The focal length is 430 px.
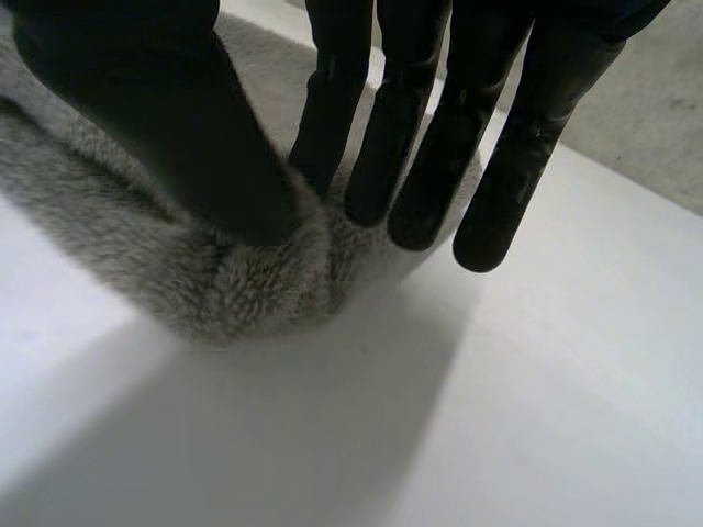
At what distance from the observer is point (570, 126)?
61.5cm

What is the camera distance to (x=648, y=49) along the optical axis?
0.55 metres

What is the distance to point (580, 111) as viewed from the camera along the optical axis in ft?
1.98

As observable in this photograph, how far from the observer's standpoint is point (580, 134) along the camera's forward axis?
616mm

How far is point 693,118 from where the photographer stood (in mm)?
553

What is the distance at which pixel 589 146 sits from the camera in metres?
0.62
